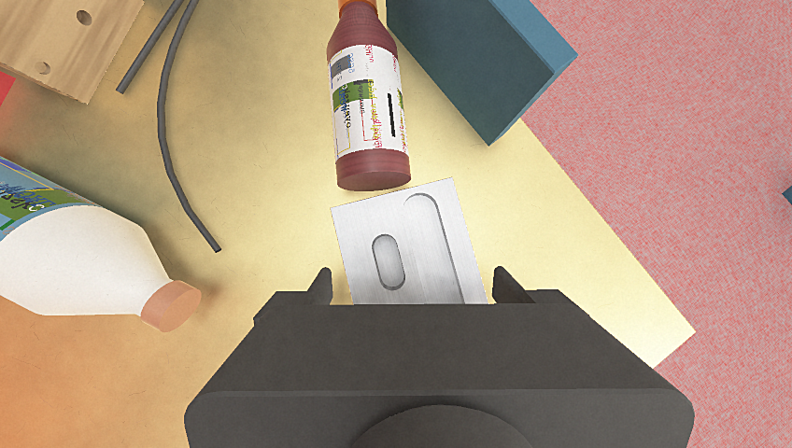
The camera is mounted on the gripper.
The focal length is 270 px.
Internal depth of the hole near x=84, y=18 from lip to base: 0.009 m
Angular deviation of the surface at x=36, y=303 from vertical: 44 deg
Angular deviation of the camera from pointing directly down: 6 deg
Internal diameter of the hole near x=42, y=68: 0.009 m
